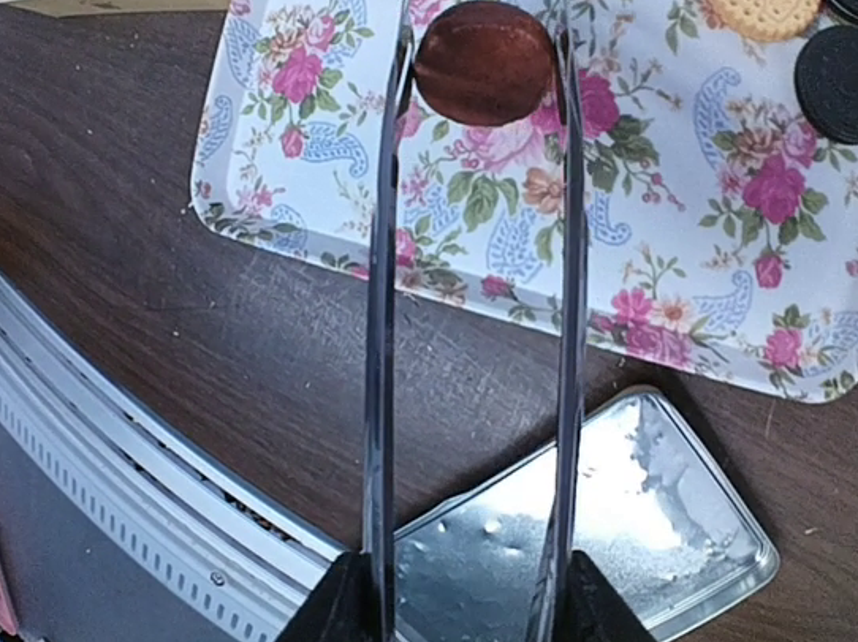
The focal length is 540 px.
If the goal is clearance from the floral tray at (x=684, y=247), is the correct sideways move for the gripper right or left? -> left
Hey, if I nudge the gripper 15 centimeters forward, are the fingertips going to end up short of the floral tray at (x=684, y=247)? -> nope
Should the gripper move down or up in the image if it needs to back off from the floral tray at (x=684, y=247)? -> down
